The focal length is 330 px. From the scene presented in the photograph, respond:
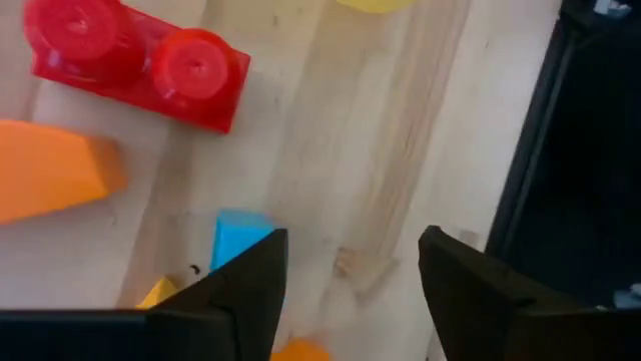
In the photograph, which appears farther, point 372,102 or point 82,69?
point 372,102

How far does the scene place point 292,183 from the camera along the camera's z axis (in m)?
0.154

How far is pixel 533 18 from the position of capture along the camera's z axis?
0.625 feet

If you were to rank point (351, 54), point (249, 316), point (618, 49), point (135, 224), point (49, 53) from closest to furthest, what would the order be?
point (249, 316) < point (49, 53) < point (135, 224) < point (351, 54) < point (618, 49)

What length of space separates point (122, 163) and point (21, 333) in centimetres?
10.7

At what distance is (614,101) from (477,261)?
0.753ft

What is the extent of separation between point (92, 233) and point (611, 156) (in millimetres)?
318

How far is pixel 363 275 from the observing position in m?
0.174

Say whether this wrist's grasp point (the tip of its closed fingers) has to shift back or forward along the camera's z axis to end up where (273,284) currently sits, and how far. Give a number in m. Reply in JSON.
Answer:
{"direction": "back", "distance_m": 0.025}

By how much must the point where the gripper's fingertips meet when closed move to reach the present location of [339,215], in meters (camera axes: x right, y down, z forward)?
(-0.002, -0.003, 0.055)

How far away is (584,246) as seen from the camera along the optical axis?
0.234 meters

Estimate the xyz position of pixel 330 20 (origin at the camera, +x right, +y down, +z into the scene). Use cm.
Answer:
(0.3, -7.5, 14.9)

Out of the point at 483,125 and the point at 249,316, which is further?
the point at 483,125

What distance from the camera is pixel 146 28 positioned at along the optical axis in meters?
0.101

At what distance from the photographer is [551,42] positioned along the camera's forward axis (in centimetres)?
19.7

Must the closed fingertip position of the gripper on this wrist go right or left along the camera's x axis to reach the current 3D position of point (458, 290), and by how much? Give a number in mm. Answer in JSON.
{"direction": "right", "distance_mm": 23}

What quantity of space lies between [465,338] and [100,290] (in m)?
0.137

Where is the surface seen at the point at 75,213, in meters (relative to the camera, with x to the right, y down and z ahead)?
(-0.097, 0.011, 0.125)

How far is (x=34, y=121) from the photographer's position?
117 millimetres

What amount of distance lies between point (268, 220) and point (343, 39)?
0.092m

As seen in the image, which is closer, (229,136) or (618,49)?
(229,136)

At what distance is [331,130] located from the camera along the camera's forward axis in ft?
0.514

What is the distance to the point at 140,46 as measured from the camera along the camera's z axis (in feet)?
0.323

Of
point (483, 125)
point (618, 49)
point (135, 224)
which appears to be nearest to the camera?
point (135, 224)

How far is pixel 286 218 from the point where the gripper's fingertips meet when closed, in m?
0.053

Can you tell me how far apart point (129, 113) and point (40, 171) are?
0.136 feet

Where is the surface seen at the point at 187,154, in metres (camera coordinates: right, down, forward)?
(-0.057, -0.012, 0.137)
